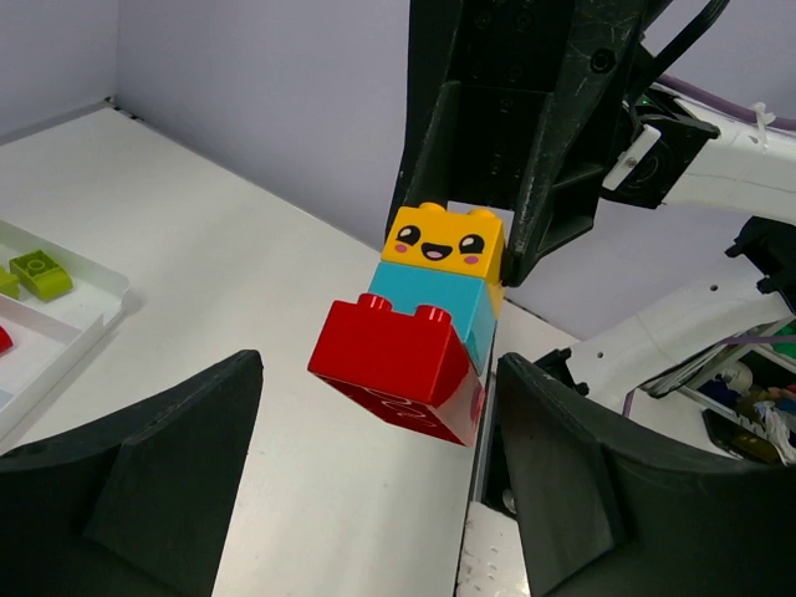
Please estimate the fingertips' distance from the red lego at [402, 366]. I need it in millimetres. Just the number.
43

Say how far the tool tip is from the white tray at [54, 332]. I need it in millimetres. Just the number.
434

